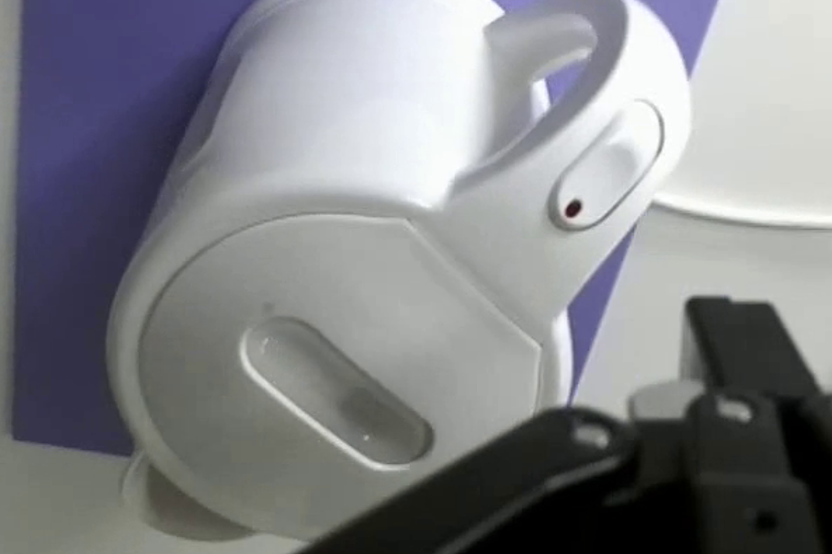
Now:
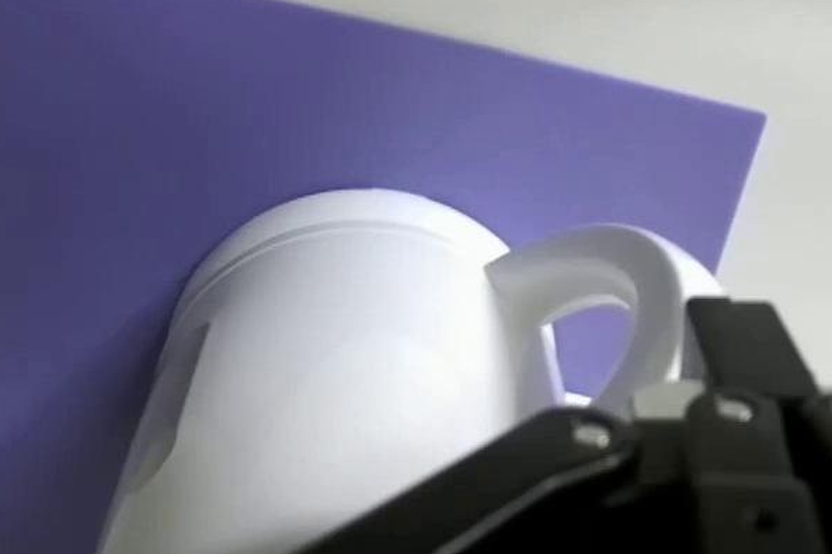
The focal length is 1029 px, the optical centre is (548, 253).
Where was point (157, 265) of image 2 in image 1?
[201, 17]
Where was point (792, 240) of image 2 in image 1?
[770, 27]
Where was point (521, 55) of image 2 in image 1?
out of view
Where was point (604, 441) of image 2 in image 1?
on the gripper
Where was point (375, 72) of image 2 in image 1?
out of view
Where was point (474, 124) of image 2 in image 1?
out of view
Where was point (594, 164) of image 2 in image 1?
out of view
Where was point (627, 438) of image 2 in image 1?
on the gripper
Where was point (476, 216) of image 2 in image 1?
out of view
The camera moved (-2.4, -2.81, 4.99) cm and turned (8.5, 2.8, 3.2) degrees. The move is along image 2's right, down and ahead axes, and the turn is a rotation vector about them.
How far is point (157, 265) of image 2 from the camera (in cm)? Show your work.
Match in image 1: (201, 17)
Lens distortion: small
Without the rotation = (201, 17) rotated by (-8.5, -2.8, -3.2) degrees = (144, 192)
Disparity in y = 192 - 265 = -73 px
Pixels from centre = 192 - 253 = -61 px
Depth = (focal length * move down - pixels from centre * move ahead) / disparity = (1029 * (-2.81) - (-61) * 4.99) / (-73) = (-2891.49 - (-304.39)) / (-73) = -2587.1 / (-73) = 35.4 cm
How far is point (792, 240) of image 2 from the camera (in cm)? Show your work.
Match in image 1: (770, 27)
Lens distortion: small
Without the rotation = (770, 27) rotated by (-8.5, -2.8, -3.2) degrees = (705, 174)
Disparity in x = 705 - 792 = -87 px
Pixels from centre = 705 - 548 = 157 px
Depth = (focal length * move right - pixels from centre * move ahead) / disparity = (1029 * (-2.4) - 157 * 4.99) / (-87) = (-2469.6 - 783.43) / (-87) = -3253.03 / (-87) = 37.4 cm
